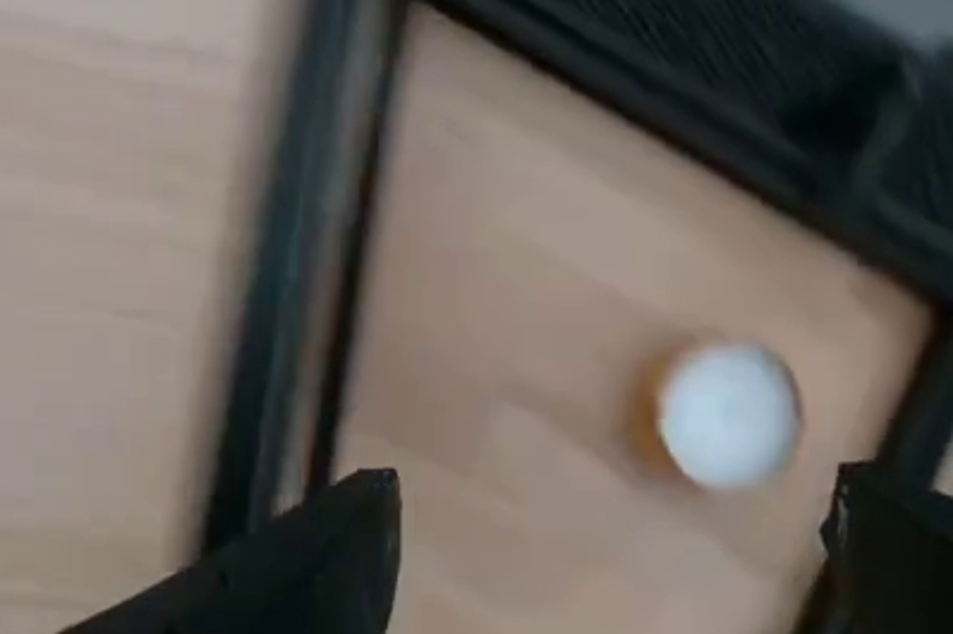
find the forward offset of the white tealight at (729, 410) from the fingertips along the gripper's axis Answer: About 16.9 centimetres along the axis.
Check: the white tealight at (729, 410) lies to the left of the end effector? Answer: no
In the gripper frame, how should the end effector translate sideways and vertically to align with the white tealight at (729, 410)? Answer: The gripper should go 6.1 centimetres to the right and 6.4 centimetres down.
